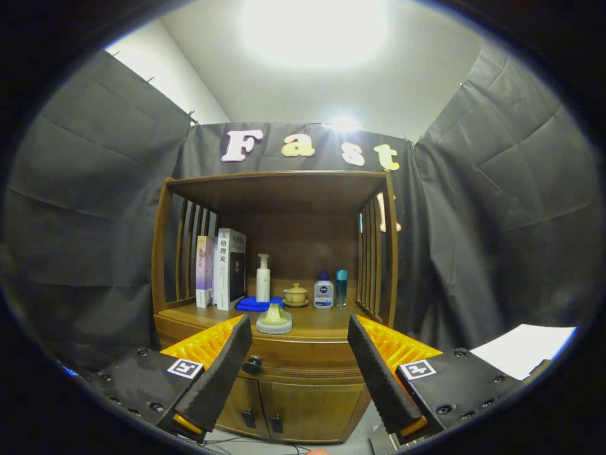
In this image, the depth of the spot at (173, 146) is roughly 114 cm.
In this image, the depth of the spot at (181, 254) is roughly 50 cm.
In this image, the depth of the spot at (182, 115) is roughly 124 cm.
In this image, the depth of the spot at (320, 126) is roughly 168 cm.
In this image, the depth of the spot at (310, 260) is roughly 71 cm.
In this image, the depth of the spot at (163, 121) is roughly 100 cm.
